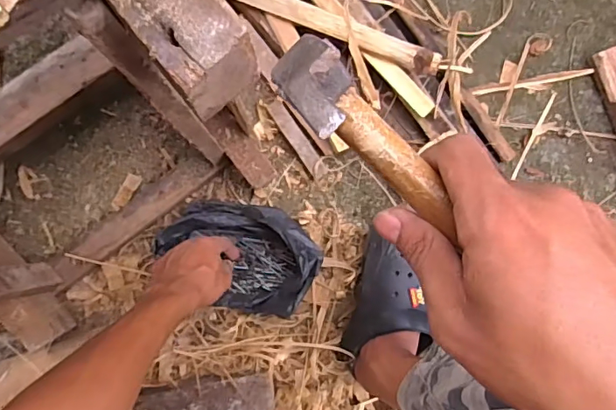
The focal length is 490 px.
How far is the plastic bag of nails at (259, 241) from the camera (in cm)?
63.2
